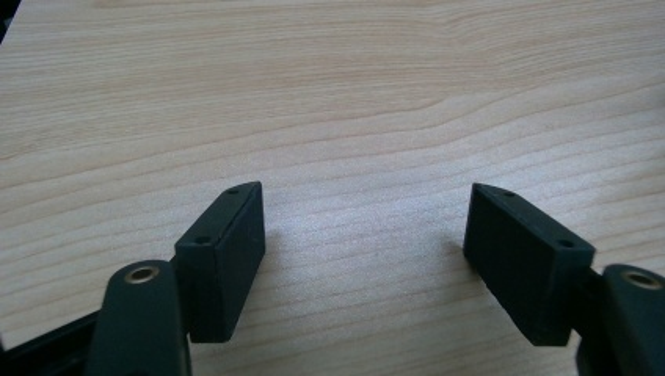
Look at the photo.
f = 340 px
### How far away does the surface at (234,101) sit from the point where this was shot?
6 in.

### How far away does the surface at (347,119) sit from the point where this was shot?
5 in.

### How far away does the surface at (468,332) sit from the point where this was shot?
4 in.

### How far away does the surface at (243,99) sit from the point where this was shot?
6 in.

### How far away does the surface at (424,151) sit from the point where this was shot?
5 in.

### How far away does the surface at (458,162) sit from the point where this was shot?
5 in.

